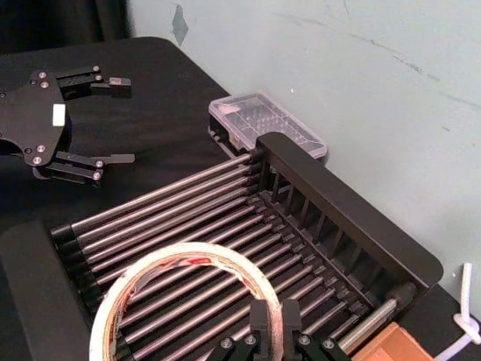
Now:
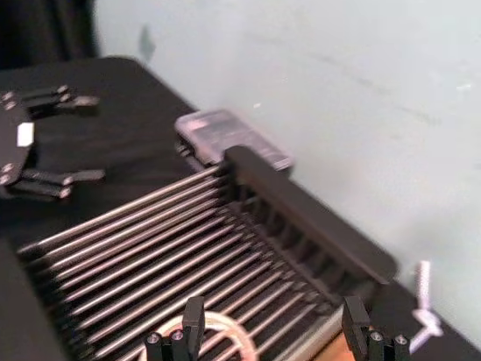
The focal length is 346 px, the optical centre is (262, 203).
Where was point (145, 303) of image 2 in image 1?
[174, 291]
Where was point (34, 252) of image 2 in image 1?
[67, 235]
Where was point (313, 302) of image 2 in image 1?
[344, 300]
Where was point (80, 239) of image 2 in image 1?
[111, 223]
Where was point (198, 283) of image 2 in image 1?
[227, 273]
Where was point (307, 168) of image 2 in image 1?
[344, 158]
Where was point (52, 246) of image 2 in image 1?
[83, 229]
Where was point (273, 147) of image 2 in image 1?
[309, 135]
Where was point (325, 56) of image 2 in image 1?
[370, 39]
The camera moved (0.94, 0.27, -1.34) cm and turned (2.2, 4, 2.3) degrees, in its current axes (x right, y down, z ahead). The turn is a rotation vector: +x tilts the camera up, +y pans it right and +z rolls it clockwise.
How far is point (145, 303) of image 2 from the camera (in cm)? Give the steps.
Match in image 1: (174, 291)
Lens distortion: small
Without the rotation = (174, 291) rotated by (-2.2, -4, -2.3) degrees = (151, 311)
Disparity in y = 311 - 303 = 8 px, too small to triangulate
Depth ≈ 31.3 cm
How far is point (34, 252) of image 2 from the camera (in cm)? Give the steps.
Match in image 1: (67, 235)
Lens distortion: small
Without the rotation = (67, 235) rotated by (-2.2, -4, -2.3) degrees = (35, 259)
Disparity in y = 259 - 252 = 7 px, too small to triangulate
Depth ≈ 26.9 cm
